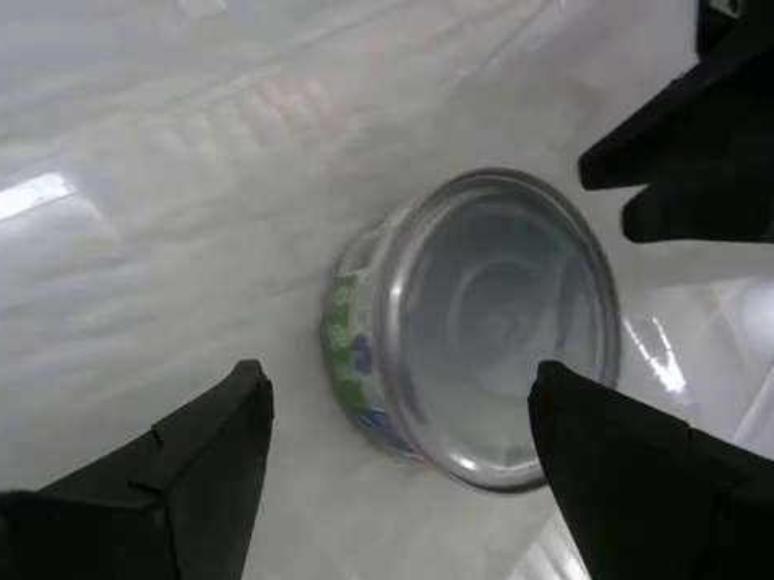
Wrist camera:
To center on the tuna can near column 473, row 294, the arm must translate right.
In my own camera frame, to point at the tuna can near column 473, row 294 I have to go up.
